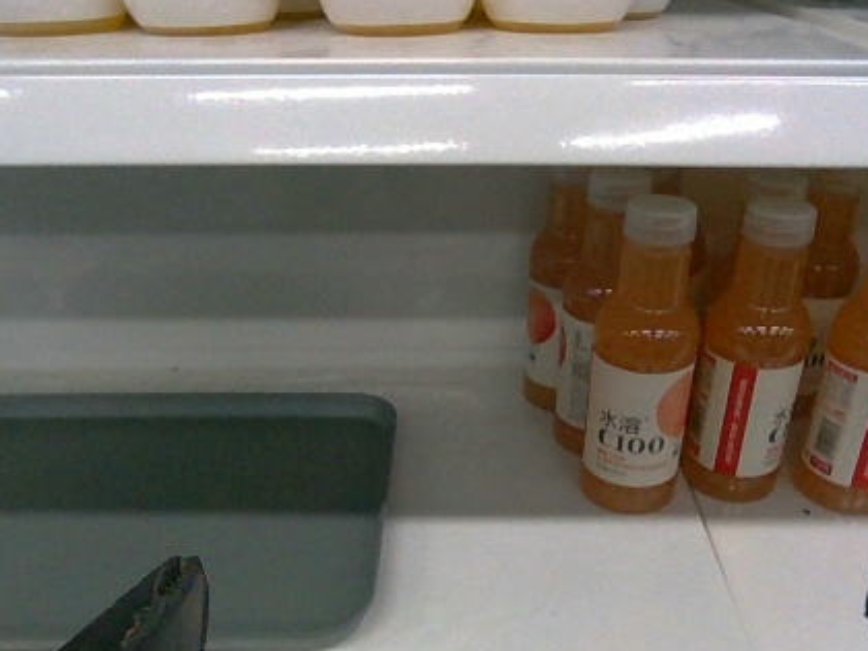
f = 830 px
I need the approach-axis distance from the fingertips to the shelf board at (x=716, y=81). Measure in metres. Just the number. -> 0.207
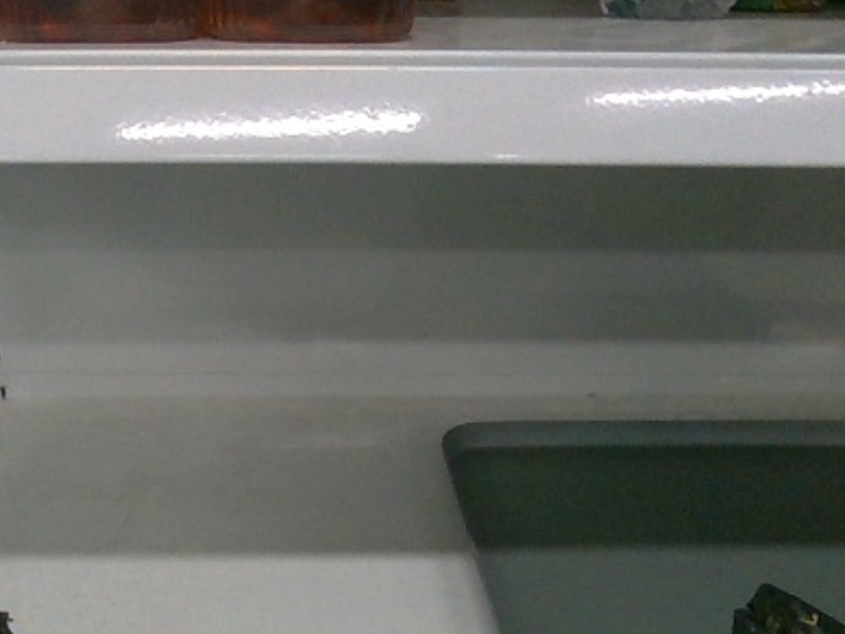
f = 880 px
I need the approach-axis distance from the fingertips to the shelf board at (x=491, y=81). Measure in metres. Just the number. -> 0.189
